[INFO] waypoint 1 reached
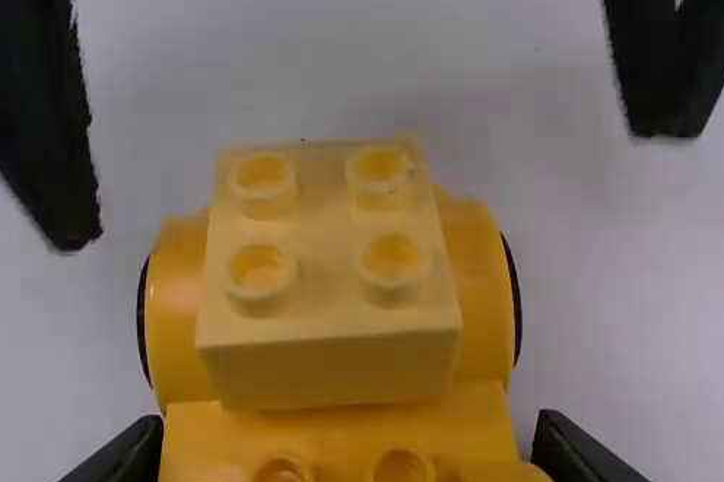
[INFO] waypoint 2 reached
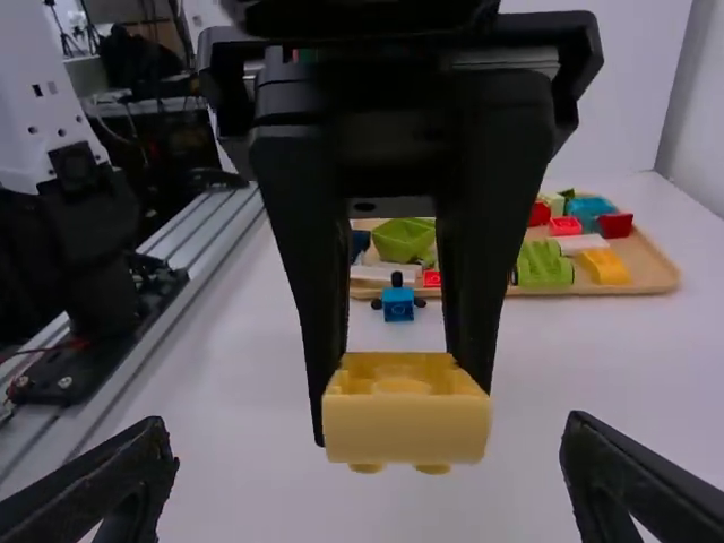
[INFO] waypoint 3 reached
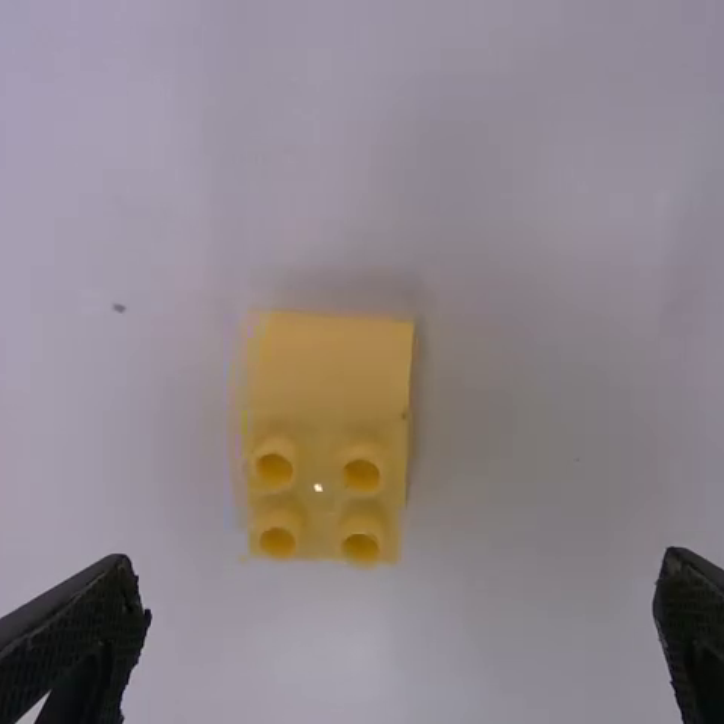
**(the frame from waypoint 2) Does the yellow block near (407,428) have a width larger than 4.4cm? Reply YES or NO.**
NO

